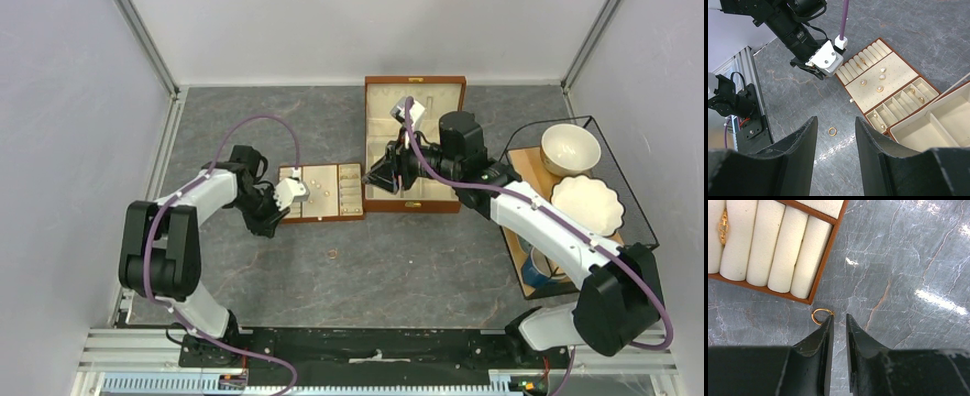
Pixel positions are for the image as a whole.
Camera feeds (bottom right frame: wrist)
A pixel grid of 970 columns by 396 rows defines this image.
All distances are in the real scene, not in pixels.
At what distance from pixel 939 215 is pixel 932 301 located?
0.265 feet

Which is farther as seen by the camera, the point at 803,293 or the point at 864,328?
the point at 864,328

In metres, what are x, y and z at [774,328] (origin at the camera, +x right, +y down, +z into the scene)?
(-0.065, 0.029, 0.157)

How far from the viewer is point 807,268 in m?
0.111

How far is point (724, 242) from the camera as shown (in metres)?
0.096

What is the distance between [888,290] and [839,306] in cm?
4.9

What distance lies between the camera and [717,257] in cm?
10.0

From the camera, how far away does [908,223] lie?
0.125m

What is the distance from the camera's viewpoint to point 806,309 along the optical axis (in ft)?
0.495

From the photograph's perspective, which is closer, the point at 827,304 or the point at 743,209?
the point at 743,209

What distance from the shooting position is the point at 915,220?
0.125 meters

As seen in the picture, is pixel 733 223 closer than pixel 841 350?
Yes

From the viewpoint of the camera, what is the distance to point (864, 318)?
0.538ft

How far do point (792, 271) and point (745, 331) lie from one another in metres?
0.088

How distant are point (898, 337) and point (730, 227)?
18.0cm

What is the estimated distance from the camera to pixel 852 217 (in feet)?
0.388

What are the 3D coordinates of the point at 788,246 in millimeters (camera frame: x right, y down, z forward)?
(-34, -34, 103)
